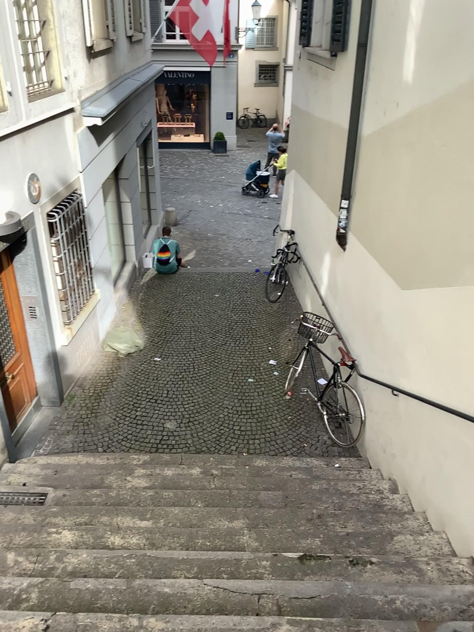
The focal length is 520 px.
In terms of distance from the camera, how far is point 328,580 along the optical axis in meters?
2.84

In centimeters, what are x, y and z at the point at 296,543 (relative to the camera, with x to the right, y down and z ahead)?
(38, 148, 333)

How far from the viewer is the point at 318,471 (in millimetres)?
4672

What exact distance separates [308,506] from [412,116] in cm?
304

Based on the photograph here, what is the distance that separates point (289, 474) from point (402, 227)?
7.59ft

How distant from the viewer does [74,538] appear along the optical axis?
329 cm

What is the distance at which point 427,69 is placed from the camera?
372 centimetres

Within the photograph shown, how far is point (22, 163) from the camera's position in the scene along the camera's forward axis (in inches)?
185

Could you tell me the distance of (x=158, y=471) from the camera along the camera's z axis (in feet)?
15.0

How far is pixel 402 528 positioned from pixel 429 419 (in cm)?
80

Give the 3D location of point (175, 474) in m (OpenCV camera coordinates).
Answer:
(-0.52, 1.42, 4.53)

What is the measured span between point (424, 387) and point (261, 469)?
1637 millimetres

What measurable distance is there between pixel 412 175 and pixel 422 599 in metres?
2.89

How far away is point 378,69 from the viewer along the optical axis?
4641mm

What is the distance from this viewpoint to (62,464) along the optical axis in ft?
15.4

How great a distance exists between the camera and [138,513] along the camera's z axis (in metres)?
3.70

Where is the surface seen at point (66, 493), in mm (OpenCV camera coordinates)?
(-1299, 1416, 4023)

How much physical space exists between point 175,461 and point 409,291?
2575 mm
